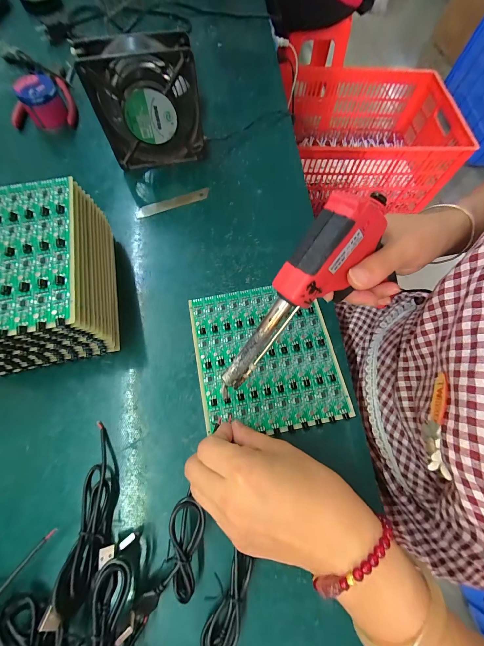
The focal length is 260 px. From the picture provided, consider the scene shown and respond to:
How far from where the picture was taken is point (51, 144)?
0.394 m

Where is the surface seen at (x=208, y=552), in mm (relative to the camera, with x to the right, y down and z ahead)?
(-29, 196, 224)

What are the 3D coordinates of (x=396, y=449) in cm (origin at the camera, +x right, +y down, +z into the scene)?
(17.4, 14.2, 29.5)

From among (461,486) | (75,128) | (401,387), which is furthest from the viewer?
(75,128)

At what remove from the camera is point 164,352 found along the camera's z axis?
0.276 meters

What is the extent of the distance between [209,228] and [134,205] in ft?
0.347

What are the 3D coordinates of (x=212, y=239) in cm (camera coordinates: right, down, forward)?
(-3.7, -10.5, 33.0)

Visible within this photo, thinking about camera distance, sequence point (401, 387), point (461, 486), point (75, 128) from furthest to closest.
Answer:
point (75, 128)
point (401, 387)
point (461, 486)

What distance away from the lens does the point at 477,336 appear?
0.585 feet

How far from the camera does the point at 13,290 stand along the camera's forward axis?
20.8 cm

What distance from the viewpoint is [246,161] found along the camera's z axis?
375 millimetres

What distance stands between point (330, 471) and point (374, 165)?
3.464ft

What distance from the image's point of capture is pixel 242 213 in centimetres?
34.1

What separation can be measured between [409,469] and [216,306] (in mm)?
278

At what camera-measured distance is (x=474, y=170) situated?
1.449 metres

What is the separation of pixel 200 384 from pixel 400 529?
28.2 cm

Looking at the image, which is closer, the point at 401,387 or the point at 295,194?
the point at 401,387

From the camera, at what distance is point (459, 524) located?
0.618 feet

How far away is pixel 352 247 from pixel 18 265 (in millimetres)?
264

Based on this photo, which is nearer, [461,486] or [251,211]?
[461,486]

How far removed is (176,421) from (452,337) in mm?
245

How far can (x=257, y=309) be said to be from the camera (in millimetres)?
293

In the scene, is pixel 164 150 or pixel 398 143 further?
pixel 398 143
